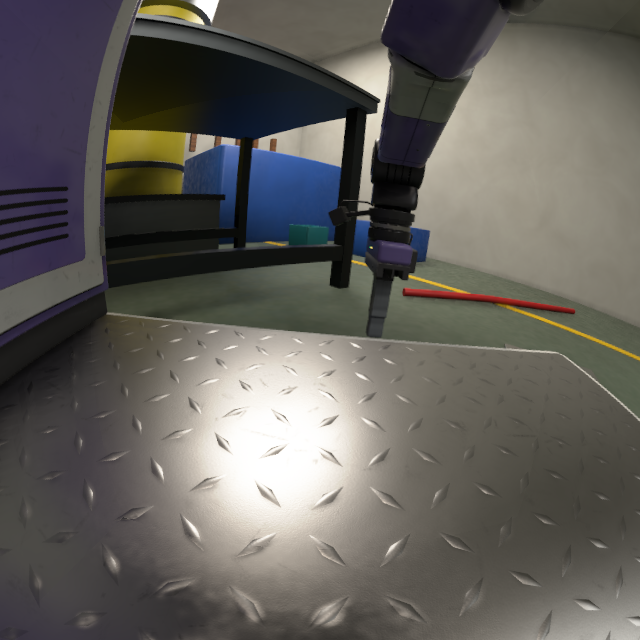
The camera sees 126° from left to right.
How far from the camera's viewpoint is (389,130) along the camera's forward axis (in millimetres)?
256

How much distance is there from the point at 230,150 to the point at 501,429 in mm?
2497

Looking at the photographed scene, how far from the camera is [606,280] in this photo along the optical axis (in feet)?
5.046

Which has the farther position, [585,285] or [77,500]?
[585,285]

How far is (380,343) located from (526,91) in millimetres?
3017

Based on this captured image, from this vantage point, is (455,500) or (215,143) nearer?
(455,500)

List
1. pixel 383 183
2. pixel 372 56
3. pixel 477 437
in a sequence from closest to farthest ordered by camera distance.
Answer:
pixel 477 437 < pixel 383 183 < pixel 372 56

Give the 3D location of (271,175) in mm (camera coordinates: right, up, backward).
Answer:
(-433, 1290, -2365)

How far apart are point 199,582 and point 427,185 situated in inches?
122.18

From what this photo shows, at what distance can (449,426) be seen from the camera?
16.8cm

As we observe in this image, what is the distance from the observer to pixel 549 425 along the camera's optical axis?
163 millimetres

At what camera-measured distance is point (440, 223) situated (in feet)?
8.477

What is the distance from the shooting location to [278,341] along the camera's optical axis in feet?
0.871

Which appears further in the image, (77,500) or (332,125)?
(332,125)

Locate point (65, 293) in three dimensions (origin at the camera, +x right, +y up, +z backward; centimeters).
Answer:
(-23.9, 2.5, -20.0)

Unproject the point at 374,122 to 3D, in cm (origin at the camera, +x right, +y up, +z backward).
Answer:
(62.8, 227.6, -279.3)

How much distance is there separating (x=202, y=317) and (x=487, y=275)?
231.0 centimetres

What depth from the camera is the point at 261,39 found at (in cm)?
245.3

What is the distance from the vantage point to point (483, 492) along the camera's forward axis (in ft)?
0.380

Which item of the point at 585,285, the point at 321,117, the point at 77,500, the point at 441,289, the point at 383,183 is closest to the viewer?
the point at 77,500

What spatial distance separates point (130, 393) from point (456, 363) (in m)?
0.271

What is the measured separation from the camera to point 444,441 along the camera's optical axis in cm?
15.5

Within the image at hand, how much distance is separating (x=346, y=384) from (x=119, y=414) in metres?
0.157
